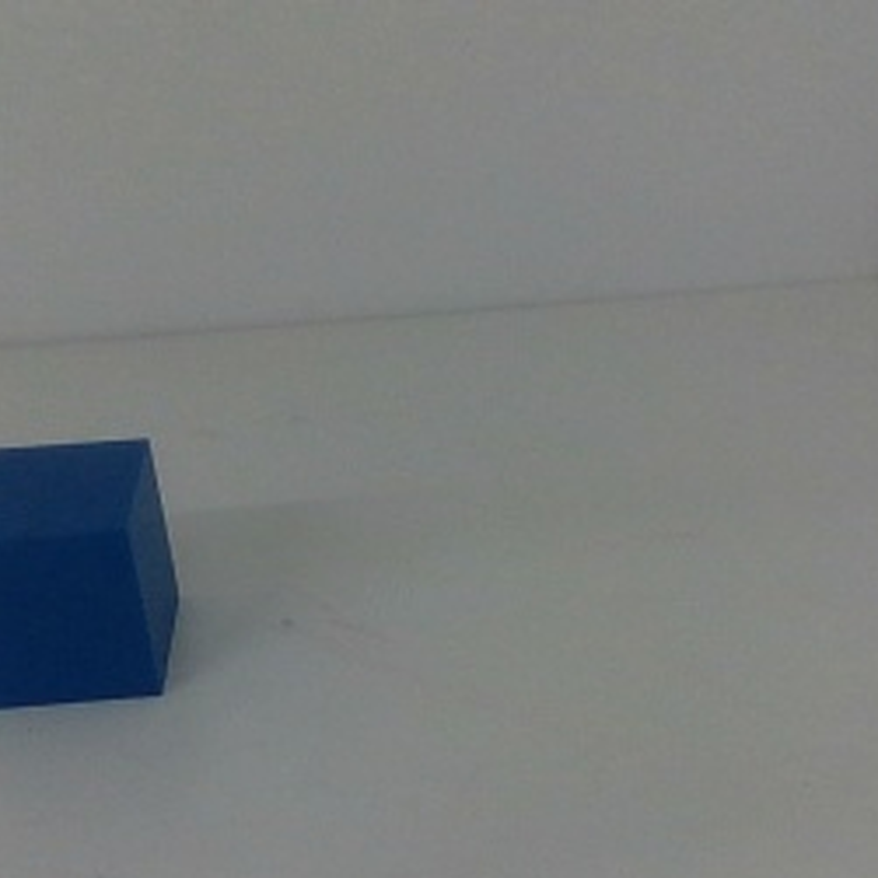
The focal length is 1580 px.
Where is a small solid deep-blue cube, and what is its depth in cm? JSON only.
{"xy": [43, 547], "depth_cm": 38.7}
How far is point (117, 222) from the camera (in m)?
0.603
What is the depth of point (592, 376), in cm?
57.6
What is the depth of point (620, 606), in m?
0.440
